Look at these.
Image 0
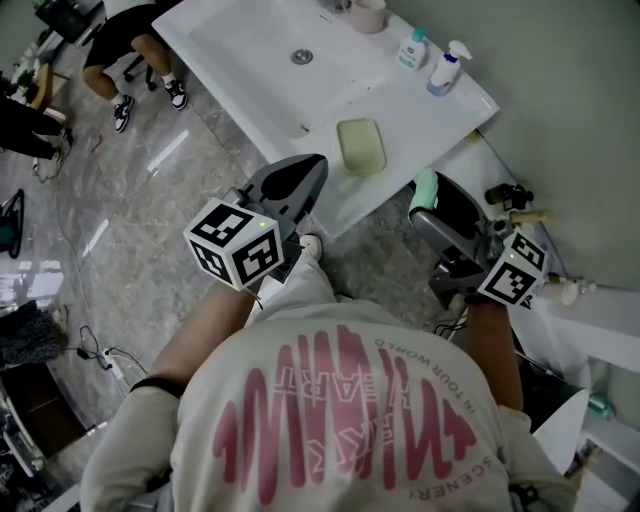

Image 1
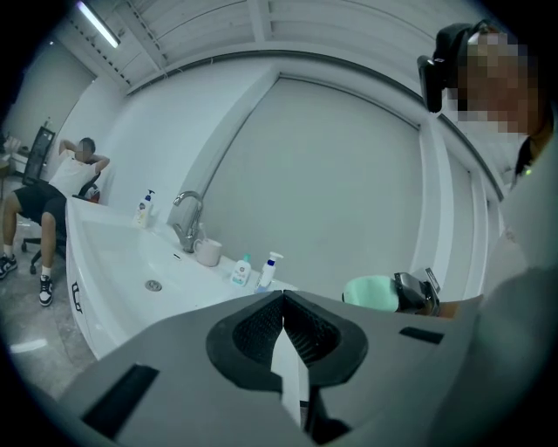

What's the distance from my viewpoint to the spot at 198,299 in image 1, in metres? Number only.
0.398

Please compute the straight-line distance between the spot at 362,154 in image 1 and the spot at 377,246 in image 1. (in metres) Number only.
0.646

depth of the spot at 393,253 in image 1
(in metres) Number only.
0.694

